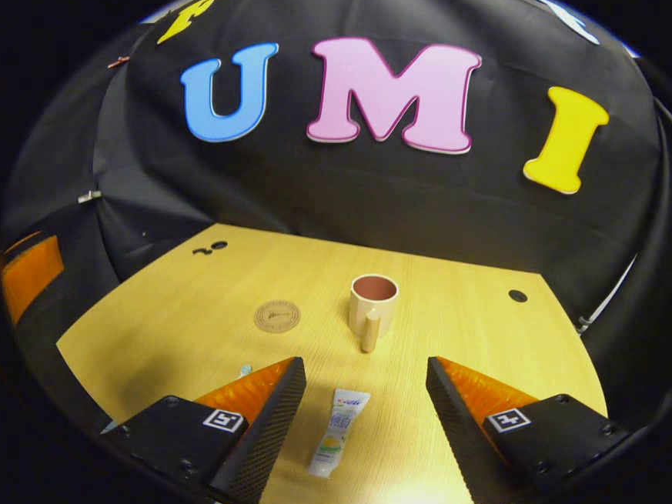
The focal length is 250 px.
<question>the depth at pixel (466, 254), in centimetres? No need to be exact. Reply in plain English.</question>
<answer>Seen from the camera, pixel (466, 254) lies at a depth of 61cm.</answer>
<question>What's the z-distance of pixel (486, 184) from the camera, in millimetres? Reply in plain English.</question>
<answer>Along the camera's viewing axis, pixel (486, 184) is 468mm out.</answer>
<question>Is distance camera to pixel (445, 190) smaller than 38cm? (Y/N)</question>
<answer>N</answer>
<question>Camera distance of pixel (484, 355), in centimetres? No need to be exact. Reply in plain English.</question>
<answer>Along the camera's viewing axis, pixel (484, 355) is 34cm out.</answer>
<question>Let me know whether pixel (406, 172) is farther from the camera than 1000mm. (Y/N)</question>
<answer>N</answer>
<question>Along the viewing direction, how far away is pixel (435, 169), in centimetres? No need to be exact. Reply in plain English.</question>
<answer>From the viewpoint of this photo, pixel (435, 169) is 49cm away.</answer>
